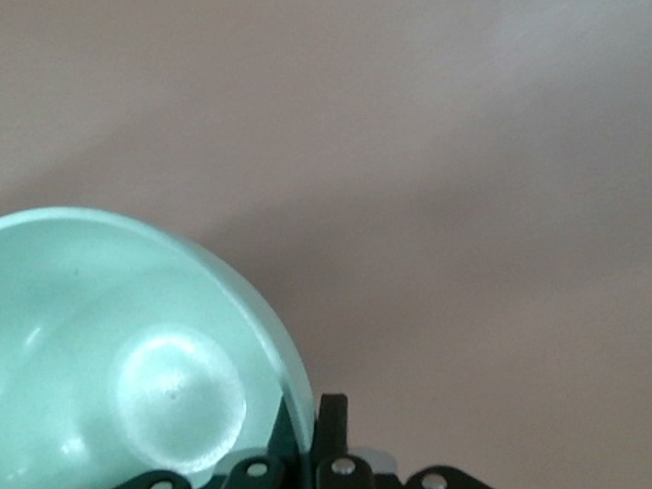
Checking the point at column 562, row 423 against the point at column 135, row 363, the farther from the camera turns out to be the point at column 562, row 423.
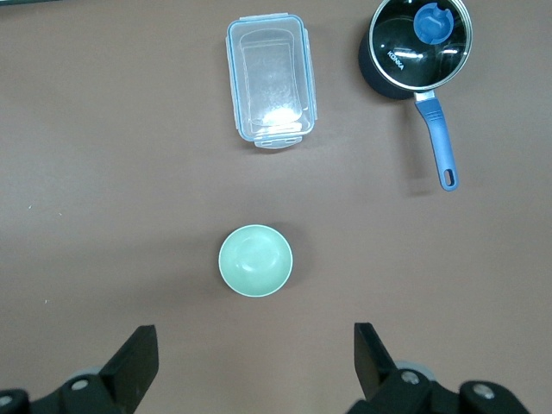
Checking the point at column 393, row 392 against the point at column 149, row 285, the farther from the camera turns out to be the point at column 149, row 285.
